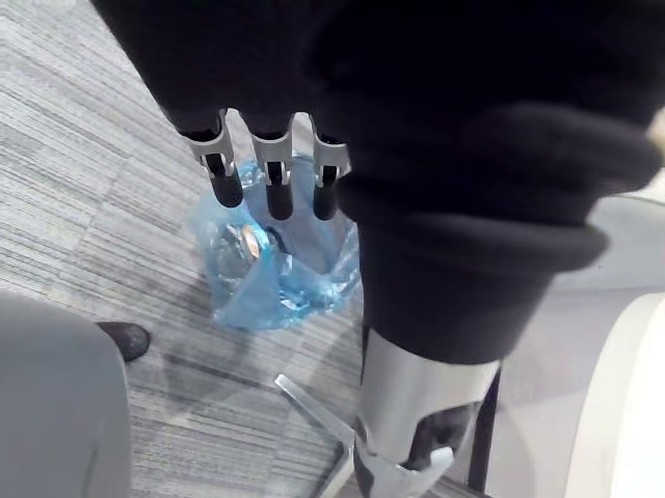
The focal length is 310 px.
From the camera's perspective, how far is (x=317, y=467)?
2.179 ft

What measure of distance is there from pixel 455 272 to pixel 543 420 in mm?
1019

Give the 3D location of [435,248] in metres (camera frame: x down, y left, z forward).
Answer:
(-0.002, -0.018, 0.058)

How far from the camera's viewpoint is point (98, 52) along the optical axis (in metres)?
0.552

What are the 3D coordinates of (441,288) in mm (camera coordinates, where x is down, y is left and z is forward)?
(6, -20, 63)

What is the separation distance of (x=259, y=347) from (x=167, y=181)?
36.1 cm

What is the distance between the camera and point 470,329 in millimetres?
67

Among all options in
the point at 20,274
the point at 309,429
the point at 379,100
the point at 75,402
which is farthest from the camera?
the point at 309,429

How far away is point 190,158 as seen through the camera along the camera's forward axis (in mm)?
612

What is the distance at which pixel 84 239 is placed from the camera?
0.508 meters

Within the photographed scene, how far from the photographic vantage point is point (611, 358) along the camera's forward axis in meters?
0.214

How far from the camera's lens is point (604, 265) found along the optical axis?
0.547 metres

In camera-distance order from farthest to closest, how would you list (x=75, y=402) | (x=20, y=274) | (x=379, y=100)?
(x=20, y=274)
(x=75, y=402)
(x=379, y=100)

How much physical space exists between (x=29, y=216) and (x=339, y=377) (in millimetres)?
626

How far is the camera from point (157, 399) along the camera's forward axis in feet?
1.749

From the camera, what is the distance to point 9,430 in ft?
0.435

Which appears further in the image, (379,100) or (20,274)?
(20,274)

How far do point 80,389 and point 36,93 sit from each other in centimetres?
57.2

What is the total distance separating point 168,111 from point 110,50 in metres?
0.689

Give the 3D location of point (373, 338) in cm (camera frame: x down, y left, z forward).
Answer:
(2.1, -0.9, 8.4)

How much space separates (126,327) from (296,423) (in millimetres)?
375

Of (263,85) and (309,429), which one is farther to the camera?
(309,429)

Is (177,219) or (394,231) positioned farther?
(177,219)
